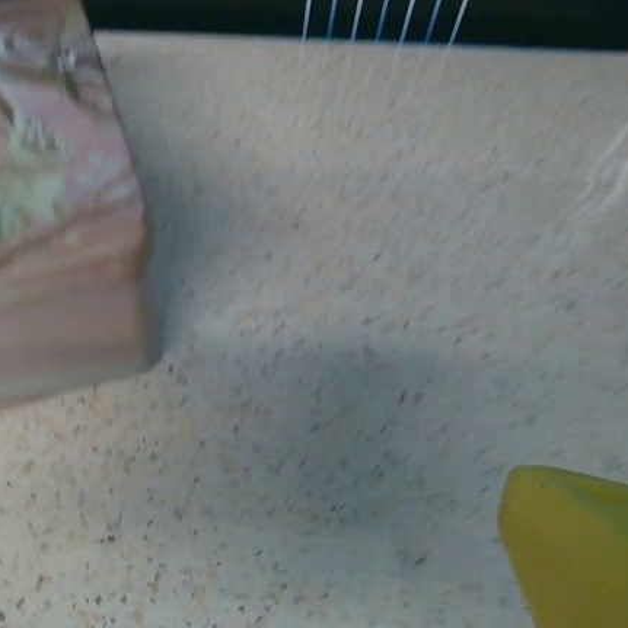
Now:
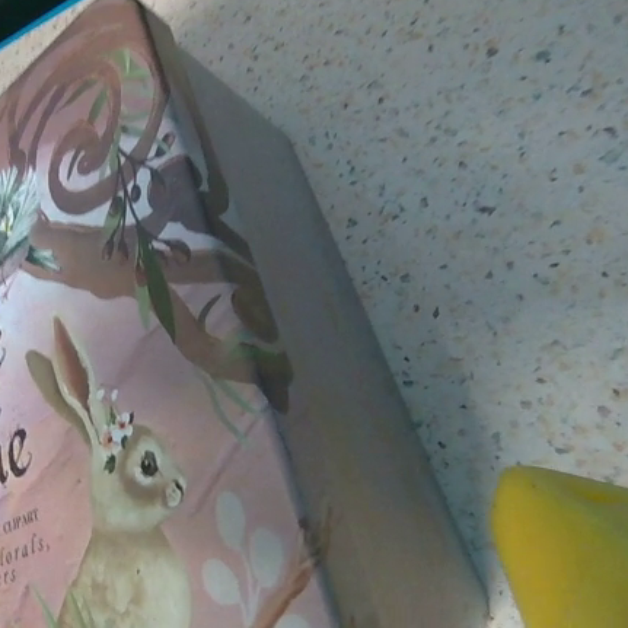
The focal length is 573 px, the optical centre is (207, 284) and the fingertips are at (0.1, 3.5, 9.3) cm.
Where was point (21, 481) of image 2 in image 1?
out of view
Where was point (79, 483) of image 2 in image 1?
out of view
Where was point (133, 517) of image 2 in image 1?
[34, 160]
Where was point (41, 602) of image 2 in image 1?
out of view
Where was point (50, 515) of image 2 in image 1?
out of view
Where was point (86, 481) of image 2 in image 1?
[1, 149]
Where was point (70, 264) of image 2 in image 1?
[12, 74]
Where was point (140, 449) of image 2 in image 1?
[46, 137]
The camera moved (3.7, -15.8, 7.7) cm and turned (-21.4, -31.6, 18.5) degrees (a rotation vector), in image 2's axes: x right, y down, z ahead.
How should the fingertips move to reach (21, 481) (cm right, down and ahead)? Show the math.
Same point in image 1: out of view, so can't triangulate
Estimated depth ~ 13.0 cm
Right of the camera = (x - centre x) * depth / focal length = (21 - 207) * 13.0 / 573 = -4.2 cm
Down from the camera = (y - centre y) * depth / focal length = (481 - 284) * 13.0 / 573 = 4.5 cm
Offset = (right, down, depth) - fingertips = (-4.2, 4.5, 13.0) - (0.1, 3.5, 9.3) = (-4.3, 1.0, 3.7) cm
Between the fingers? no
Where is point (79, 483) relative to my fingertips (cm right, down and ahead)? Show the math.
Same point in image 1: out of view, so can't triangulate
Estimated depth ~ 11.8 cm
Right of the camera = (x - centre x) * depth / focal length = (79 - 207) * 11.8 / 573 = -2.6 cm
Down from the camera = (y - centre y) * depth / focal length = (483 - 284) * 11.8 / 573 = 4.1 cm
Offset = (right, down, depth) - fingertips = (-2.6, 4.1, 11.8) - (0.1, 3.5, 9.3) = (-2.7, 0.6, 2.5) cm
Between the fingers? no
